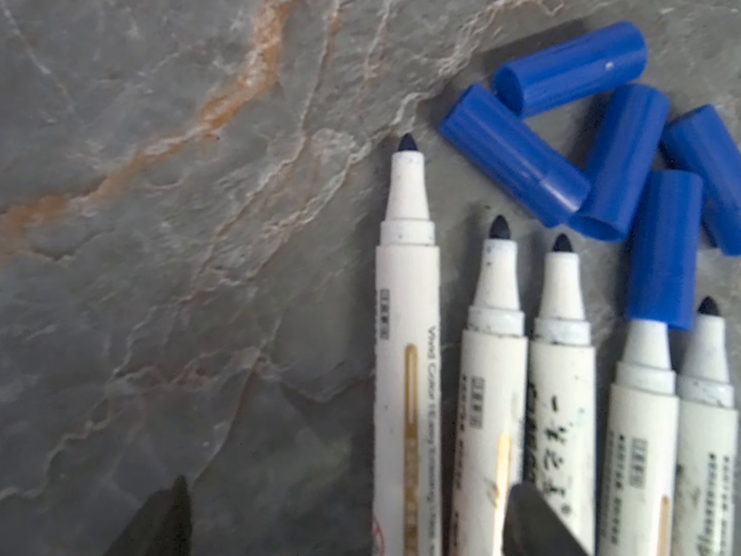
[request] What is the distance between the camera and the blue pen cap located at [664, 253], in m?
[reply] Depth: 0.126 m.
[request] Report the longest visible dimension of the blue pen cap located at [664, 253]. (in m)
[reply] Somewhere around 0.033 m.
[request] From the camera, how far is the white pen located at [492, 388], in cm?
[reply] 11.4 cm.
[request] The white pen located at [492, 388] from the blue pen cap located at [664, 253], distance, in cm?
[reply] Looks like 5.1 cm.
